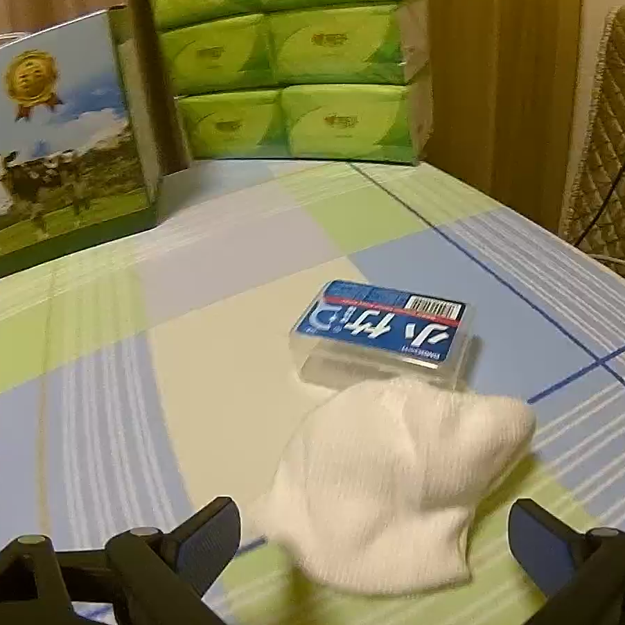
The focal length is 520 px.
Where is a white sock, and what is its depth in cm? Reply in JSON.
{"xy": [380, 485], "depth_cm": 18.5}
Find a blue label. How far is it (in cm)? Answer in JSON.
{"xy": [387, 319], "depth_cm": 25.2}
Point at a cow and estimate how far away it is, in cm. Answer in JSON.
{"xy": [33, 179], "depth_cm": 33.7}
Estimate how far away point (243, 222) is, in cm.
40.4
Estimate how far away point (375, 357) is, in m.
0.241
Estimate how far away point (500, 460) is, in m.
0.186
